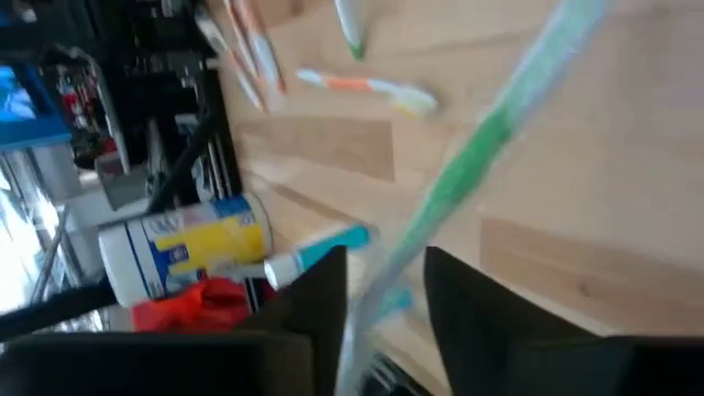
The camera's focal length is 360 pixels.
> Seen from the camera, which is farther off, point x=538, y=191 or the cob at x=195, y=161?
cob not found
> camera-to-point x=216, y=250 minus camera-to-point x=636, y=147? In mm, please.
approx. 356 mm
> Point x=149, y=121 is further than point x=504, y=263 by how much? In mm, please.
approx. 718 mm
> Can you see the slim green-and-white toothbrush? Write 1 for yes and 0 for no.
1
